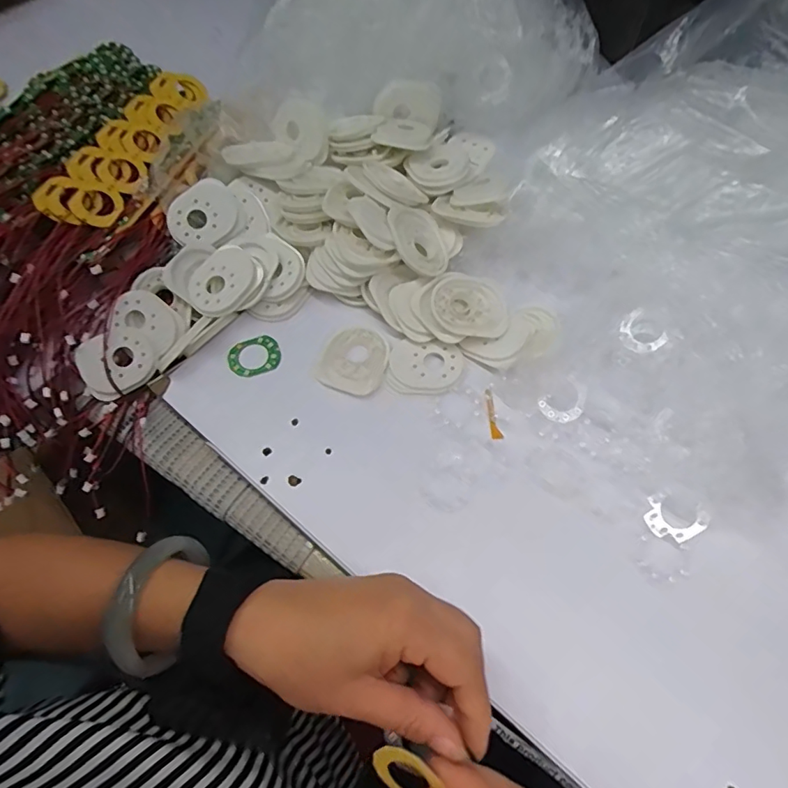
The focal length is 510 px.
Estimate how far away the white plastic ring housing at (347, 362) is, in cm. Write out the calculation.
Edge pixels: (317, 364), (387, 363)
Actual size: about 5.3 cm
Apparent size = sqrt((387 - 317)^2 + (364 - 363)^2) = 70 px
Distance = focal length * actual size / apparent size = 510 * 5.3 / 70 = 38.6 cm
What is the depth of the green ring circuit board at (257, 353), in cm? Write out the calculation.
Edge pixels: (227, 364), (280, 349)
Actual size: about 4.1 cm
Apparent size = sqrt((280 - 227)^2 + (364 - 349)^2) = 55 px
Distance = focal length * actual size / apparent size = 510 * 4.1 / 55 = 38.0 cm
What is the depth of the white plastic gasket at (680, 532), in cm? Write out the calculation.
Edge pixels: (645, 512), (704, 531)
Actual size: about 4.0 cm
Apparent size = sqrt((704 - 645)^2 + (531 - 512)^2) = 62 px
Distance = focal length * actual size / apparent size = 510 * 4.0 / 62 = 32.9 cm
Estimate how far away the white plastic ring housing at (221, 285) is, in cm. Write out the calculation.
Edge pixels: (195, 309), (250, 254)
Actual size: about 5.9 cm
Apparent size = sqrt((250 - 195)^2 + (309 - 254)^2) = 78 px
Distance = focal length * actual size / apparent size = 510 * 5.9 / 78 = 38.6 cm
